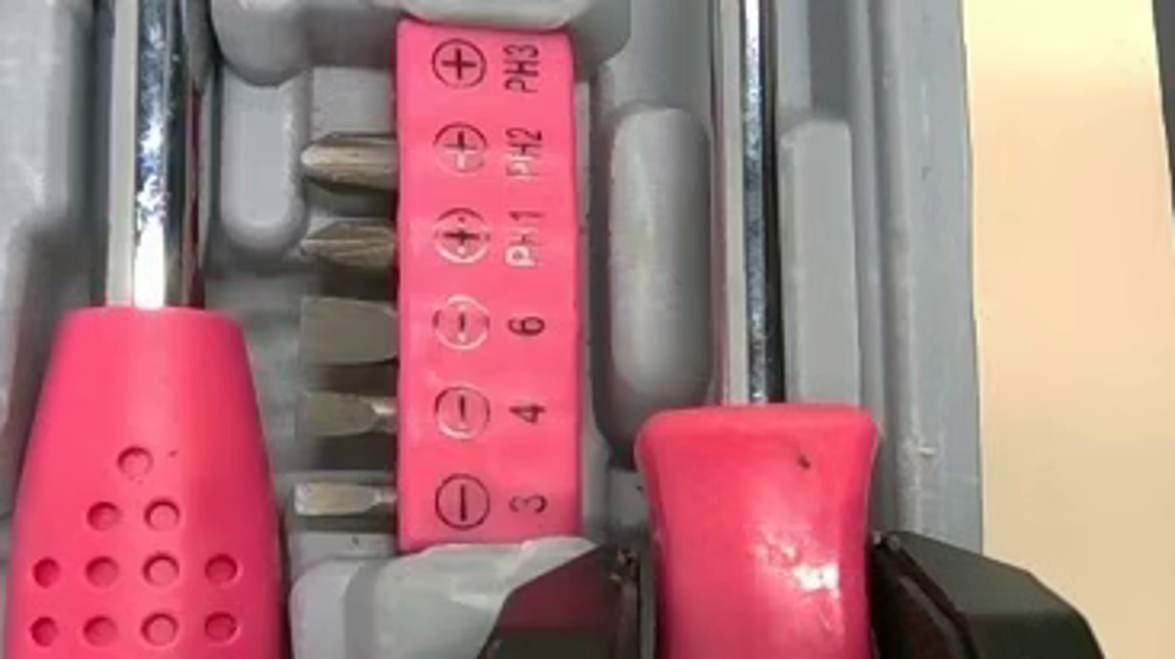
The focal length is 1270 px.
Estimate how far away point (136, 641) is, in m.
0.11
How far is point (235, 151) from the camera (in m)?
0.12
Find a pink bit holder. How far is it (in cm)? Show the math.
Location: (459, 267)
Endpoints: (489, 30), (489, 542)
Span in the image = 542 − 30 = 512 px
Physical span ≈ 4.8 cm
Distance from the camera = focal length × physical span / span in the image = 1270 × 4.8 / 512 = 11.9 cm
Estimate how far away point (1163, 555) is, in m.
0.14
